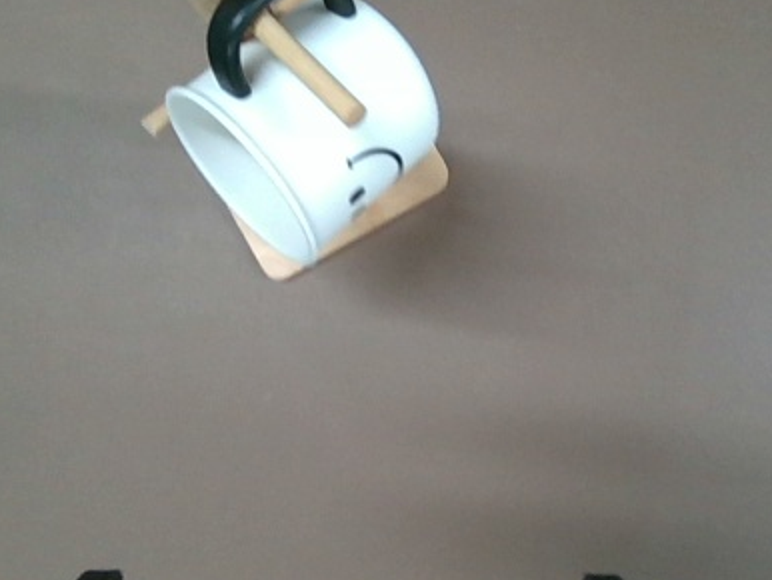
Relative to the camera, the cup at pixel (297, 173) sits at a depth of 30 centimetres.
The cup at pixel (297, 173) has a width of 10 centimetres.
